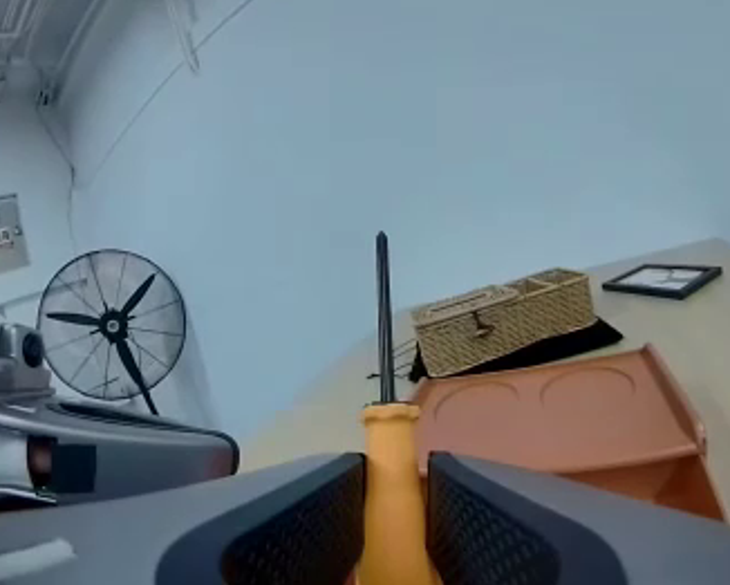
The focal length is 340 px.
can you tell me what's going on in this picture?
a gripper is holding a screwdriver with a yellow-orange handle upright, with a woven basket, an orange-brown tray and a frame on a table behind it and a black fan off to the left.

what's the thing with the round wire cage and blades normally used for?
it's a fan, so it's used to blow air around and cool a room.

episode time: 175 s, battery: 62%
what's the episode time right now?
the episode time is 175 s.

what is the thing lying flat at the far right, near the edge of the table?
a dark picture frame

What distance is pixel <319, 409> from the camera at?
0.59 m

